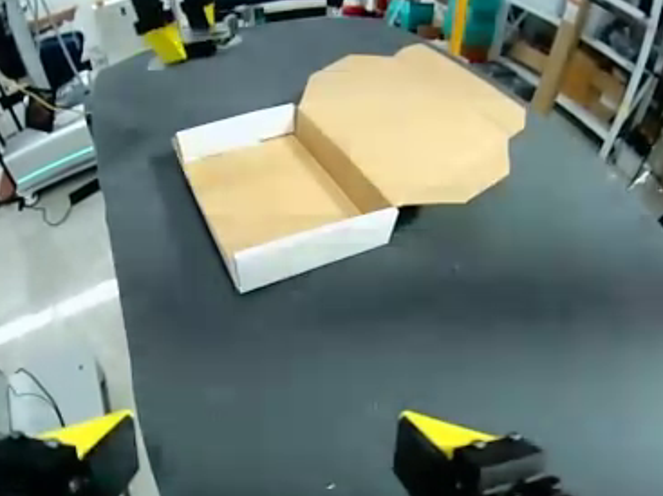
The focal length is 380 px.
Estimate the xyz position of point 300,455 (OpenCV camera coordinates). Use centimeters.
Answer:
(-1.5, 13.3, 21.8)

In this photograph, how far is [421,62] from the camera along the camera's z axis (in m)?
0.41

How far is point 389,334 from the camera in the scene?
28.3 centimetres

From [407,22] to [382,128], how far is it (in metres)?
2.76

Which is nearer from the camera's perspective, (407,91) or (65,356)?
(407,91)

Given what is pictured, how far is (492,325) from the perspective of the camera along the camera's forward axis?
0.969 feet

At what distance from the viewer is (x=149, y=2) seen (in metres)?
0.22

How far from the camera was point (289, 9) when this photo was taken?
10.616ft

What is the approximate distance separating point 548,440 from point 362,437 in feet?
0.50

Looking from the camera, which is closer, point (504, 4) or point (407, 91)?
point (407, 91)

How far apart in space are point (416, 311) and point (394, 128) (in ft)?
0.59

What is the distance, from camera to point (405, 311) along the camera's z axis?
29.8 cm

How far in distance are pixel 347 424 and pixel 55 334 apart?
1224 mm

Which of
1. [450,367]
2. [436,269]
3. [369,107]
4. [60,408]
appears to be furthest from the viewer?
[60,408]

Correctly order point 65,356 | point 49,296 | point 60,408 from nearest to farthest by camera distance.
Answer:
point 60,408 < point 65,356 < point 49,296

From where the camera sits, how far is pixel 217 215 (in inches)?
13.70

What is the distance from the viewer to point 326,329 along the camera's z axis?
11.08 inches

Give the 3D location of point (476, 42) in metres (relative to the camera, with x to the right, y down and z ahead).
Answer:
(1.148, -1.532, 2.409)

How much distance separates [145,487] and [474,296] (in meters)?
0.91

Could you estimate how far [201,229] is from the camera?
0.34m

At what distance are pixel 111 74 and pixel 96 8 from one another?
2244mm

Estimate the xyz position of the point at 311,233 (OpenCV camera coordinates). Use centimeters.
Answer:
(-1.5, -1.1, 28.5)

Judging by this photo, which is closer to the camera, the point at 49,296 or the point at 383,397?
the point at 383,397
